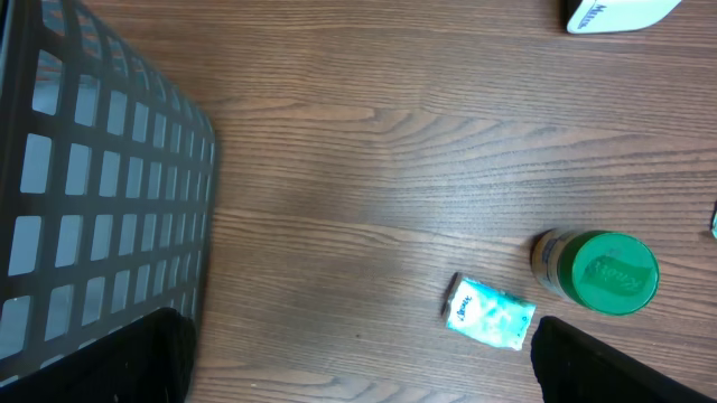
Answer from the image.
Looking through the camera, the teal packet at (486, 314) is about 13.5 in away.
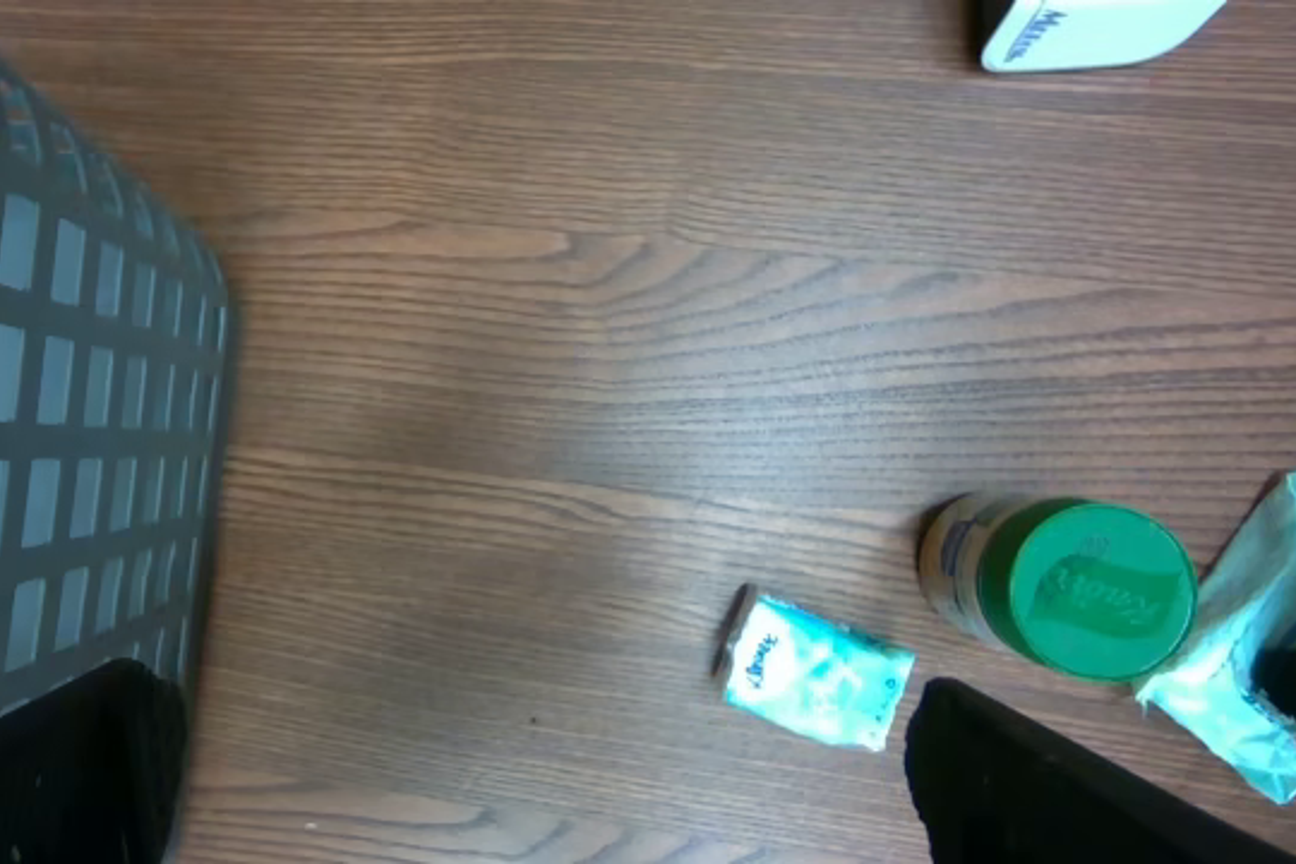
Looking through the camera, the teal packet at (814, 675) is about 13.5 in away.
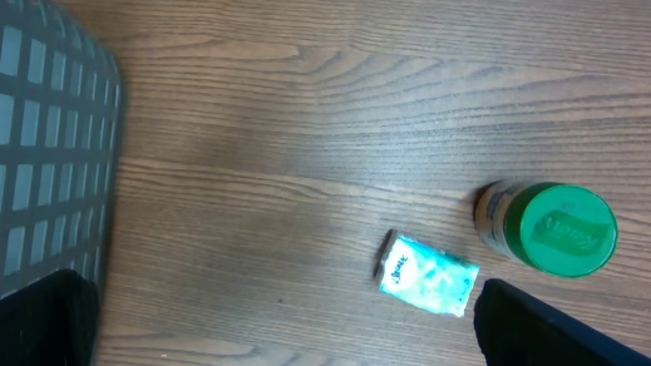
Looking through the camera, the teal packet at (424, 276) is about 13.5 in away.
